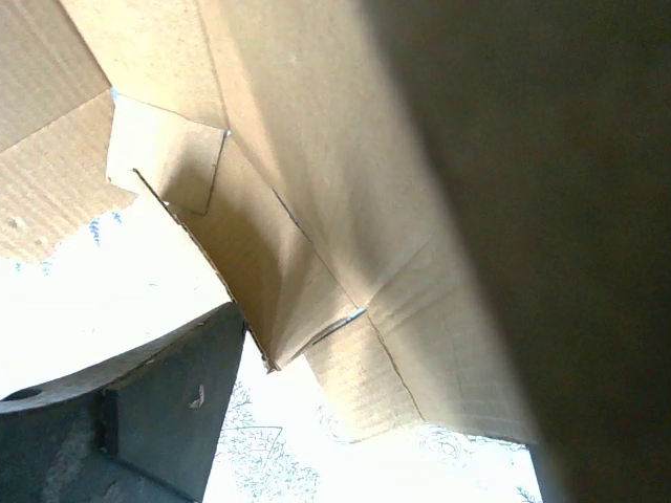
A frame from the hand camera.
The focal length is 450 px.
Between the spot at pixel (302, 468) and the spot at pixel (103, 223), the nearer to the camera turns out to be the spot at pixel (302, 468).
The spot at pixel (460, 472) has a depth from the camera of 17cm.
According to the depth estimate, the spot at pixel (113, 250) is 23cm from the camera.
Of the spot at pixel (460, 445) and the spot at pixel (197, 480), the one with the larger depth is the spot at pixel (460, 445).
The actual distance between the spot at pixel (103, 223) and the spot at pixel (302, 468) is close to 15cm.
